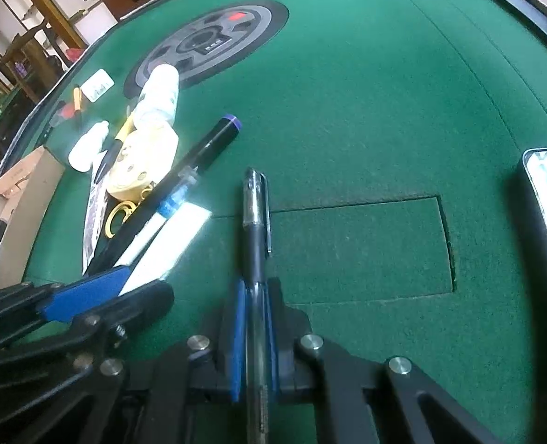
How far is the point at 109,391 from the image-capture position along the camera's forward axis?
2.18 inches

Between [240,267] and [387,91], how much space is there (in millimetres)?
149

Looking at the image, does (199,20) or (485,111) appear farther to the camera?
(199,20)

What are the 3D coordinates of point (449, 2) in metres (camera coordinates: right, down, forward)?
(0.206, -0.242, 0.207)

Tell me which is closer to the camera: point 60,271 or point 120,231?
point 120,231

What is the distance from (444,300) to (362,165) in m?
0.083

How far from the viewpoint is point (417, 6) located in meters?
0.216

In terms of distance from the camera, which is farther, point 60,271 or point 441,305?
point 60,271

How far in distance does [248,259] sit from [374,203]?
0.223ft

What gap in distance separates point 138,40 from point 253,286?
21.15 inches

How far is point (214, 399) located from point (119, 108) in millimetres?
328

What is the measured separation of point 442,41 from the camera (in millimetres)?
181

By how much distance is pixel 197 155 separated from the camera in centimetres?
17.1

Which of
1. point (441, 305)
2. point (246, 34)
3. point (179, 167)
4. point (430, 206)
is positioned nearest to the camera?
point (441, 305)

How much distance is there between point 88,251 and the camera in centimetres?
17.4

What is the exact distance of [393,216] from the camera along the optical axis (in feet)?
0.433

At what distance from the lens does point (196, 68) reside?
26.5 cm

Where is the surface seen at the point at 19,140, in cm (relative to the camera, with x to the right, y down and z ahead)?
(-52.2, -16.4, 40.4)

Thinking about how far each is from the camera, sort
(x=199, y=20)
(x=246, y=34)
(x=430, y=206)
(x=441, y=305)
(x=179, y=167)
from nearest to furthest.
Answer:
(x=441, y=305) < (x=430, y=206) < (x=179, y=167) < (x=246, y=34) < (x=199, y=20)

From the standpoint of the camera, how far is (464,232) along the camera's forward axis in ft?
0.380

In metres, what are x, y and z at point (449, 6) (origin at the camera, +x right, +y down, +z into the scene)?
(0.200, -0.231, 0.203)

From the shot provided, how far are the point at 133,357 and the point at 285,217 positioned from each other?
117 mm

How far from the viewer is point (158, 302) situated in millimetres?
128
